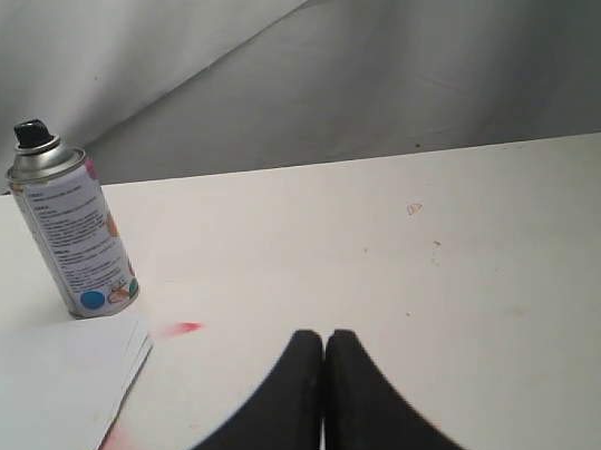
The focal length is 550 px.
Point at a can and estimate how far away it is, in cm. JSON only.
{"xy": [73, 228], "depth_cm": 41.8}
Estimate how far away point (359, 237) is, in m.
0.519
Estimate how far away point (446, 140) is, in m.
0.943
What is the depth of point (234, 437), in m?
0.078
